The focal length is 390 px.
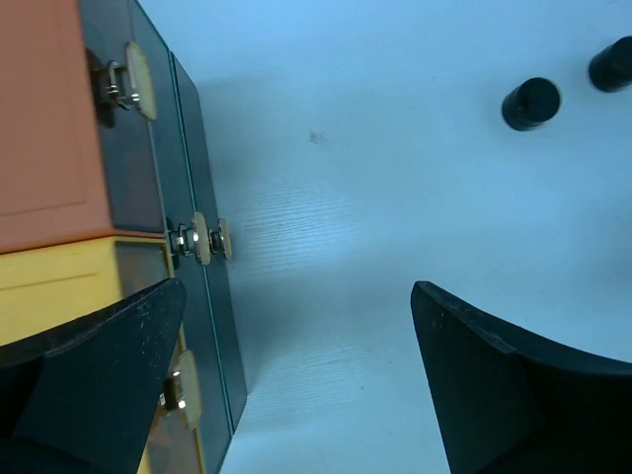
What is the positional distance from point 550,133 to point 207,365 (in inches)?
15.92

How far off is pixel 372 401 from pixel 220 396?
7.05 inches

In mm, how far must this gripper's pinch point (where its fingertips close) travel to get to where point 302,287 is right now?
252

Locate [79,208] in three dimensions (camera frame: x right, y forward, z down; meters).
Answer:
(-0.102, 0.167, -0.015)

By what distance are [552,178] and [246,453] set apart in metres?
0.431

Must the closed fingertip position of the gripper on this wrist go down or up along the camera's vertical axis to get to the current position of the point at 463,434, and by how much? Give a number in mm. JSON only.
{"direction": "down", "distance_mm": 33}

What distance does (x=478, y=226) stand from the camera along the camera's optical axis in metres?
0.401

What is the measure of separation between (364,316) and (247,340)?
0.124m

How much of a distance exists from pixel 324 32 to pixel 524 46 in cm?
21.3

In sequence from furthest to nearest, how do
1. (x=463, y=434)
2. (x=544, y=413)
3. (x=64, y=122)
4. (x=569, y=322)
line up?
(x=569, y=322) > (x=64, y=122) > (x=463, y=434) > (x=544, y=413)

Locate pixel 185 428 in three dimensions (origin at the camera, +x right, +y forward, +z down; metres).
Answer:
(-0.068, 0.203, 0.098)

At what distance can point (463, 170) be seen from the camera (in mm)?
402

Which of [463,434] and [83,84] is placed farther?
[83,84]

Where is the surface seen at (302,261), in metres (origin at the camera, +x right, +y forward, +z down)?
(-0.010, 0.400, 0.018)

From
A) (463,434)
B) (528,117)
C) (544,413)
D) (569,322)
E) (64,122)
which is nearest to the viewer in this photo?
(544,413)

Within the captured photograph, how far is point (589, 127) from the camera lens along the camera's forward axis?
403mm

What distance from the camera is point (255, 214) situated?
15.75 inches

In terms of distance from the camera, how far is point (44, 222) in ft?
0.547

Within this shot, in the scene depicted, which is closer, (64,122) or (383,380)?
(64,122)

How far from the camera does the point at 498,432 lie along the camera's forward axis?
3.24 inches

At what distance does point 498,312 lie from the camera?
0.400 metres

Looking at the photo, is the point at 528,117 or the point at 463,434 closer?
the point at 463,434

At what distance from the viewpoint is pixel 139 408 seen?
112 millimetres

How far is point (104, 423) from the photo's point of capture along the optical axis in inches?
3.66

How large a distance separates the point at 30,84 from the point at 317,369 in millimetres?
332

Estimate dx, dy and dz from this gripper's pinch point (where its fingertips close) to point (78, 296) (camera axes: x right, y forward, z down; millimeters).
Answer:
(-97, 18, 6)

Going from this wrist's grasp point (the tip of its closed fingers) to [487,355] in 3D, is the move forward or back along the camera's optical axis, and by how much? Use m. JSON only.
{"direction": "back", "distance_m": 0.062}
